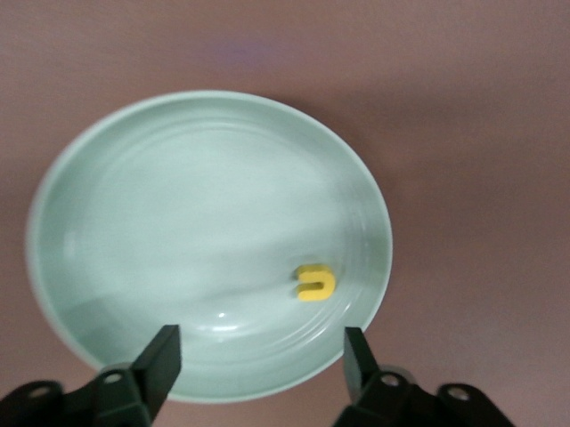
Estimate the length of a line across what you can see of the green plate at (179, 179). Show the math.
True size ≈ 19.7 cm
Edges: (45, 178), (376, 312)
Size in pixels = √((376 − 45)² + (312 − 178)²) = 357 px
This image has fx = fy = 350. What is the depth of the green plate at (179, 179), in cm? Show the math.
Depth = focal length × true size ÷ size in pixels = 350 × 19.7 ÷ 357 = 19.3 cm
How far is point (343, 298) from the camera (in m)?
0.23
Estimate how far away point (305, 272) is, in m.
0.22
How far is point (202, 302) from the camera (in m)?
0.23
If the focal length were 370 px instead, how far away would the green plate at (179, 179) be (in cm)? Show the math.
Depth = focal length × true size ÷ size in pixels = 370 × 19.7 ÷ 357 = 20.4 cm
